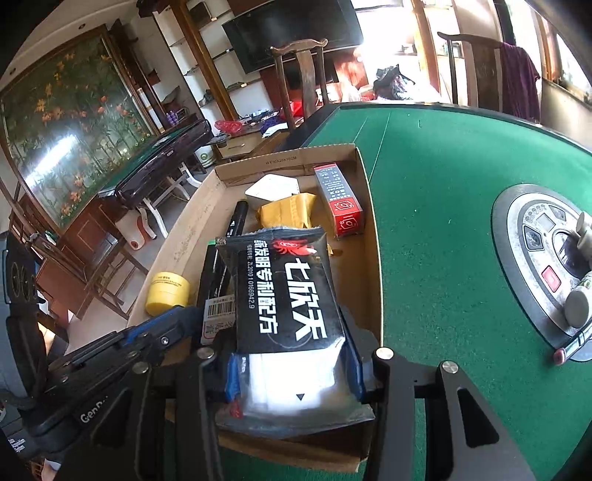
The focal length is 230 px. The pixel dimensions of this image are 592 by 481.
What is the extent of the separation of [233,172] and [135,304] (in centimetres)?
21.9

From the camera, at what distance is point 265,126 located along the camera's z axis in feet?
6.415

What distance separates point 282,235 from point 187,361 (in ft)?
0.293

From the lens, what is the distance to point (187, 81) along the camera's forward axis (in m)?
1.983

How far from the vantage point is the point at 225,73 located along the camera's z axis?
1.949m

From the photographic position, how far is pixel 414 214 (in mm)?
208

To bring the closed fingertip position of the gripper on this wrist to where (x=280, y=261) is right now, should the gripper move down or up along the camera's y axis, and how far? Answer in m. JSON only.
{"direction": "up", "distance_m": 0.031}

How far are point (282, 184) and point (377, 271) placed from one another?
156mm

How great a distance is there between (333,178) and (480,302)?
7.29 inches

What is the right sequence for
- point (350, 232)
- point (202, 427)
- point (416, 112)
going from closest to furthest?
point (202, 427)
point (350, 232)
point (416, 112)

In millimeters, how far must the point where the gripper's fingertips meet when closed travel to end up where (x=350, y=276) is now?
71

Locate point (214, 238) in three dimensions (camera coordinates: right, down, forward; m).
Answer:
(-0.091, -0.015, 0.252)

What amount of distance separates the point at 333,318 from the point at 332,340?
0.011 metres

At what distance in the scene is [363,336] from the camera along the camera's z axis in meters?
0.090

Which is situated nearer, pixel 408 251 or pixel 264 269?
pixel 264 269

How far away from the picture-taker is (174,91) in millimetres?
2290

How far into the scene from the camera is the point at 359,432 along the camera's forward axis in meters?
0.105

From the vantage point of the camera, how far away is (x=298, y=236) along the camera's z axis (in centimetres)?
13.8

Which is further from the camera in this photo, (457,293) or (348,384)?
(457,293)

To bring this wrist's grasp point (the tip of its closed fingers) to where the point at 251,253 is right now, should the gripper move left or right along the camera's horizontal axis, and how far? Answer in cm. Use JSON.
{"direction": "left", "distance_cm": 2.4}

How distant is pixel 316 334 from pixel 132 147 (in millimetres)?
3236

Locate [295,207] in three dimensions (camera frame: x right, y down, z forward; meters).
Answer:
(0.002, -0.040, 0.206)

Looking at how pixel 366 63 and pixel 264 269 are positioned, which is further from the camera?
pixel 366 63

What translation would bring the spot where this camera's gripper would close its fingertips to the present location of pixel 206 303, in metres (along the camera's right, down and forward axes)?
(-0.064, 0.001, 0.023)

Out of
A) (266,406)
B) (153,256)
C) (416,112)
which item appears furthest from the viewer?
(153,256)

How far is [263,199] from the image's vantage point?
0.240 meters

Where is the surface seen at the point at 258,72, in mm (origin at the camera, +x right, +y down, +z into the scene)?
(-373, -1897, 1858)
